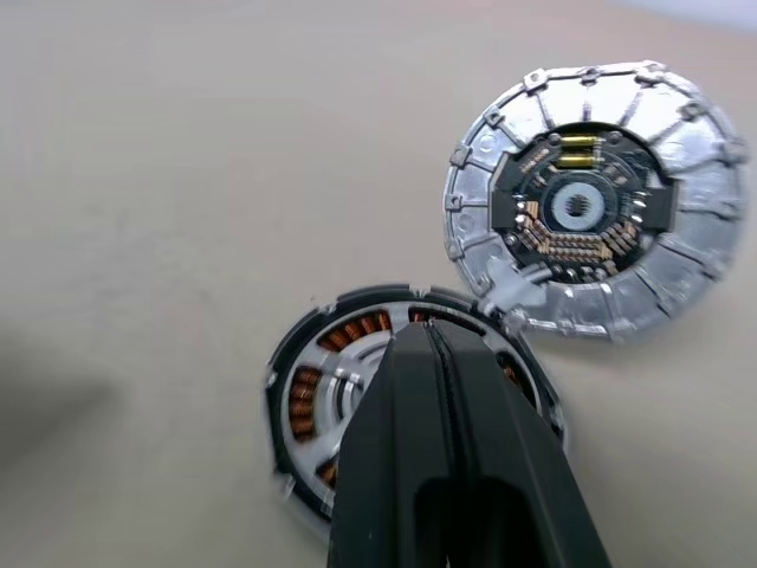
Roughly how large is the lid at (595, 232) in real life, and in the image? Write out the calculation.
Real size ≈ 8.9 cm
Endpoints: (595, 66), (595, 336)
Size in pixels = 336 − 66 = 270 px
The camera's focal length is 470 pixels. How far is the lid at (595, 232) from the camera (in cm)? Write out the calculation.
Depth = focal length × real size / size in pixels = 470 × 8.9 / 270 = 15.5 cm
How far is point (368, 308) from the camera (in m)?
0.172
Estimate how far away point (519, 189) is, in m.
0.168
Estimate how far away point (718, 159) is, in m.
0.138
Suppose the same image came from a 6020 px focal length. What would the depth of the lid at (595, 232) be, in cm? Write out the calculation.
Depth = focal length × real size / size in pixels = 6020 × 8.9 / 270 = 198.4 cm
